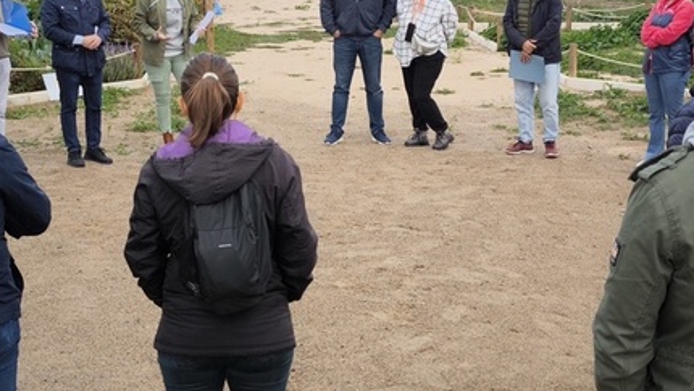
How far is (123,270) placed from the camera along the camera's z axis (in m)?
6.56

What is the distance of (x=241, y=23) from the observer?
69.0ft

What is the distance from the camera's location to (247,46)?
17.3m

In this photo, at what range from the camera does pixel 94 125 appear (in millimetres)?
9196

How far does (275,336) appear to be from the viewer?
307 cm

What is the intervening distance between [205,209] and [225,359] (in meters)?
0.48

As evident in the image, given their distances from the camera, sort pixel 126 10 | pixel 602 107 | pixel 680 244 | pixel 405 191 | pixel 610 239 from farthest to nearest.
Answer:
pixel 126 10 > pixel 602 107 > pixel 405 191 > pixel 610 239 > pixel 680 244

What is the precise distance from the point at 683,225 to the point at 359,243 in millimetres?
5025

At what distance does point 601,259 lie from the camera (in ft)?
22.0

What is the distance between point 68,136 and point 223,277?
659 centimetres

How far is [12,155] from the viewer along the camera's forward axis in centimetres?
331

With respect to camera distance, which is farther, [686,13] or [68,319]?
[686,13]

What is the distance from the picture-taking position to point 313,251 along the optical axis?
3121 millimetres

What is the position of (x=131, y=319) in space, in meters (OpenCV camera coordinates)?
(-1.21, 0.69, 5.79)

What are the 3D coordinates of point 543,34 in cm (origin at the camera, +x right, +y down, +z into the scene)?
(172, -141, 880)

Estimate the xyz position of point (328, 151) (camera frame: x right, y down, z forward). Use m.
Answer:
(-0.17, -0.43, 9.74)

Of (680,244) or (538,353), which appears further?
(538,353)

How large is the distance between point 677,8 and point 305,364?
15.4ft

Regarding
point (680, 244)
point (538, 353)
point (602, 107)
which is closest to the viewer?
point (680, 244)

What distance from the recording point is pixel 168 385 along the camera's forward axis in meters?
3.15

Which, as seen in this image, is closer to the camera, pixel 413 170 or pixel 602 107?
pixel 413 170

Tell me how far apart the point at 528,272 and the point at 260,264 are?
12.5ft

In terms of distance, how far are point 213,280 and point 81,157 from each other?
6.63 metres
